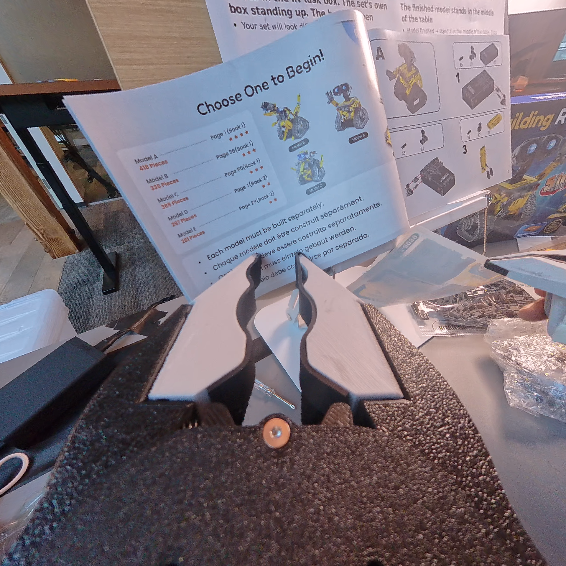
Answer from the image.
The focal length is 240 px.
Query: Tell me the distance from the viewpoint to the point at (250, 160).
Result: ~5.3 in.
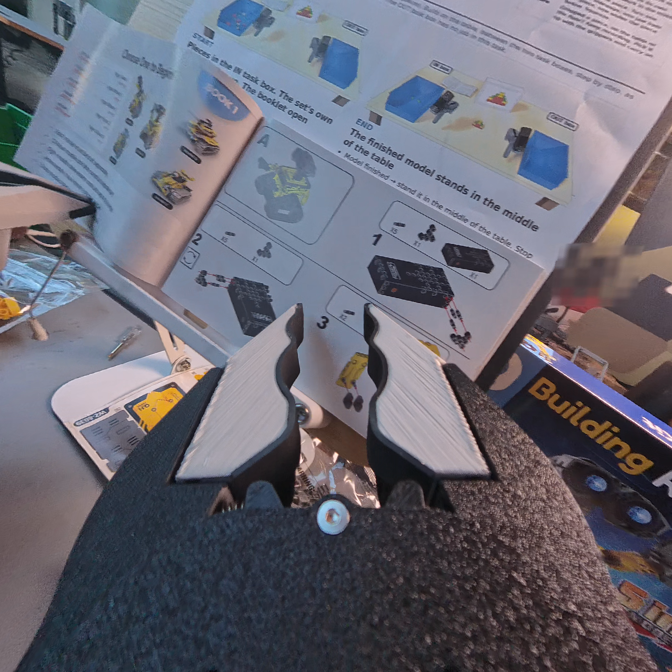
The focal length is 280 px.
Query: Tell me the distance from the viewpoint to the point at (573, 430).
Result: ~9.2 in.
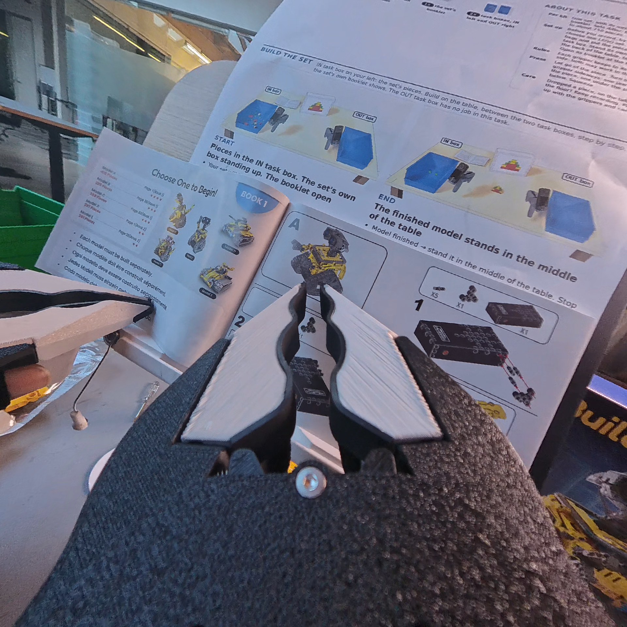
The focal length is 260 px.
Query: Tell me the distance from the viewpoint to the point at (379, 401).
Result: ~2.9 in.
